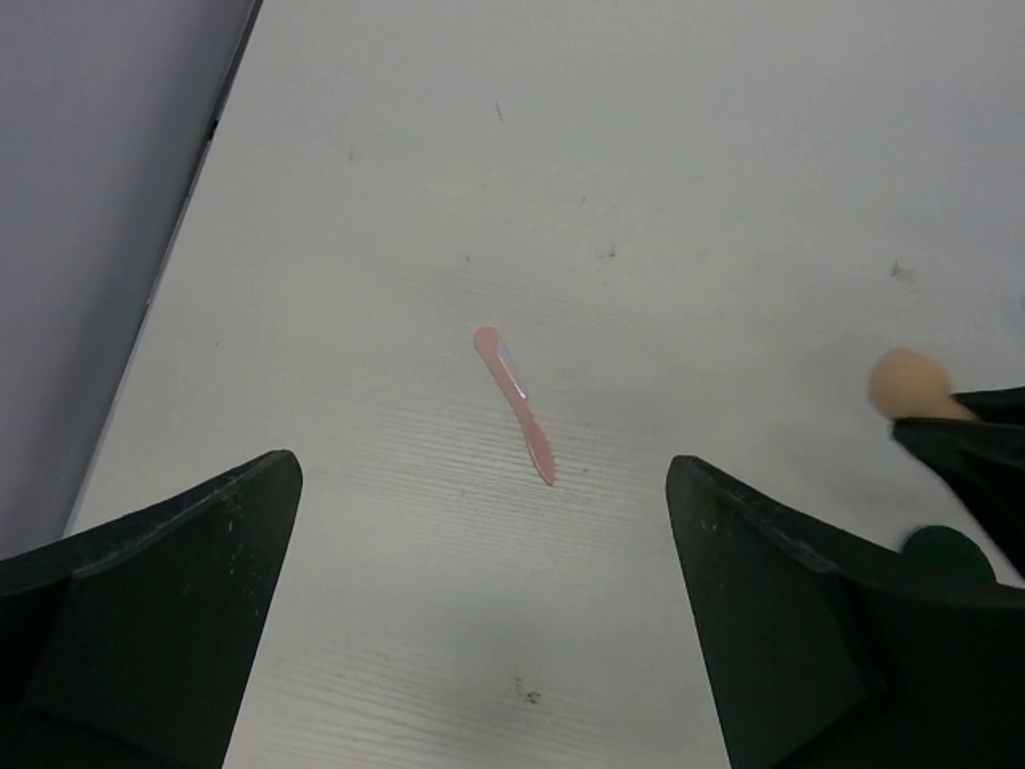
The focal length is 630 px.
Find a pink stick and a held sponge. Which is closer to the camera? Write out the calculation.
Pink stick: pixel (516, 404), depth ~ 38.4 cm
Held sponge: pixel (907, 385), depth ~ 26.0 cm
Depths: 26.0 < 38.4
Closer to the camera: held sponge
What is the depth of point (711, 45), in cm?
45.6
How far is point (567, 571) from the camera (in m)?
0.360
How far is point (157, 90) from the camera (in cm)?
43.7
